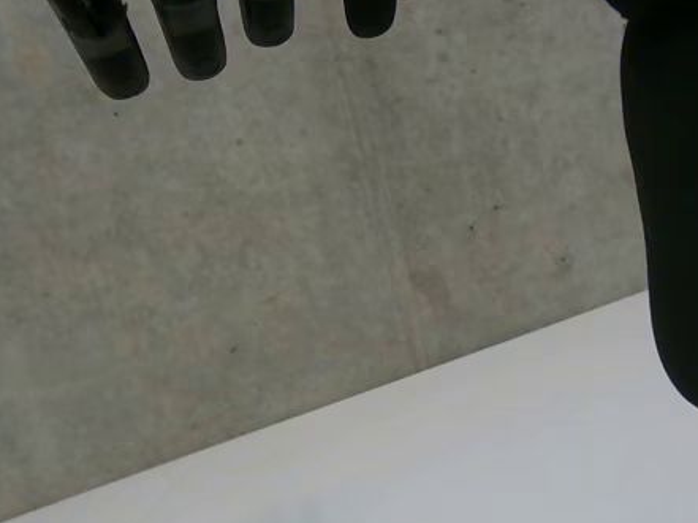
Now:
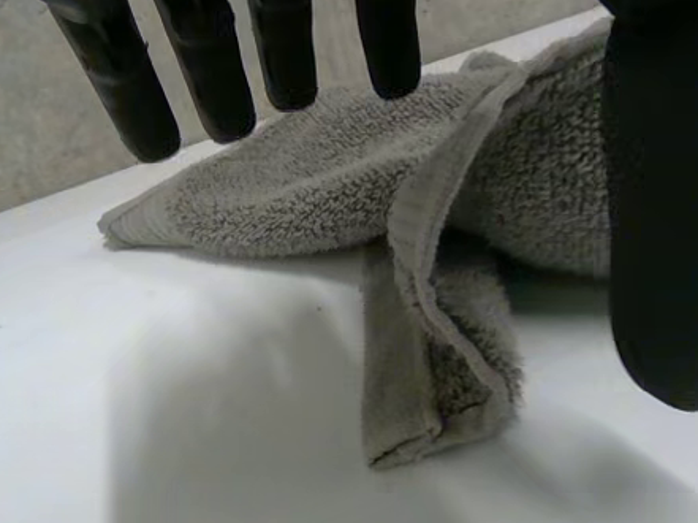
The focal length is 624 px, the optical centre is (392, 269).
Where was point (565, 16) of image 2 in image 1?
[624, 296]
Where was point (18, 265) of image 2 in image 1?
out of view
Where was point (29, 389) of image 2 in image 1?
out of view
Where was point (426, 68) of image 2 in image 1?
[494, 350]
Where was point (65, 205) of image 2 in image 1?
[183, 487]
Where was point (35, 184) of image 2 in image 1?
[158, 453]
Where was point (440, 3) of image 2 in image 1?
[509, 294]
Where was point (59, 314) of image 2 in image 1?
out of view
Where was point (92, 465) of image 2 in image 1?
out of view
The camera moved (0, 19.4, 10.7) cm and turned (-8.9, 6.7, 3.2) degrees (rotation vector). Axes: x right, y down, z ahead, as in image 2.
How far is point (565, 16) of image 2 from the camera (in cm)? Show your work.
Same point in image 1: (624, 296)
Lens distortion: small
With the camera's turn undone = (624, 296) rotated by (8.9, -6.7, -3.2) degrees = (544, 189)
Parallax in y = 189 − 16 = 173 px
Pixels from centre = 189 − 269 = -80 px
Depth = (focal length × move down − pixels from centre × move ahead) / parallax = (624 × 19.4 − (-80) × 10.7) / 173 = (12105.6 − (-856)) / 173 = 12961.6 / 173 = 74.9 cm
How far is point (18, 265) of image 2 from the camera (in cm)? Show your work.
Same point in image 1: out of view, so can't triangulate
Estimated depth ≈ 41.7 cm
